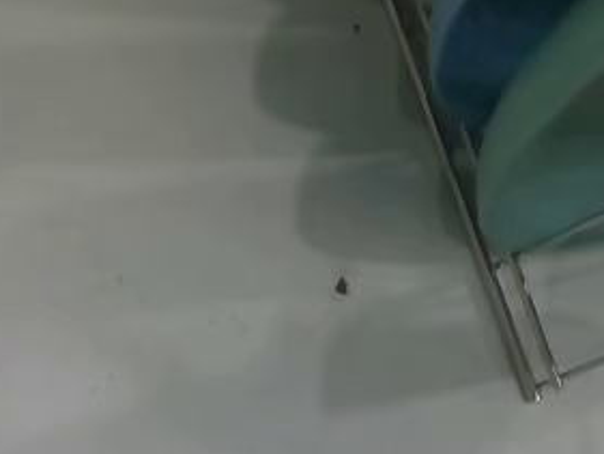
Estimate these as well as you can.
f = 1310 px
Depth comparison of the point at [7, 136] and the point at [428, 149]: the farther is the point at [428, 149].
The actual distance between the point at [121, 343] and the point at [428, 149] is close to 115 mm.
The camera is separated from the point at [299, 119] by 358 mm.
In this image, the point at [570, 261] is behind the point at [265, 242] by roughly 53 mm.
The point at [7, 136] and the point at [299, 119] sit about 80 mm from each other.
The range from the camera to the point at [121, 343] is 309 mm.
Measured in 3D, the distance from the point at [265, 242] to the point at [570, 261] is 104 mm.
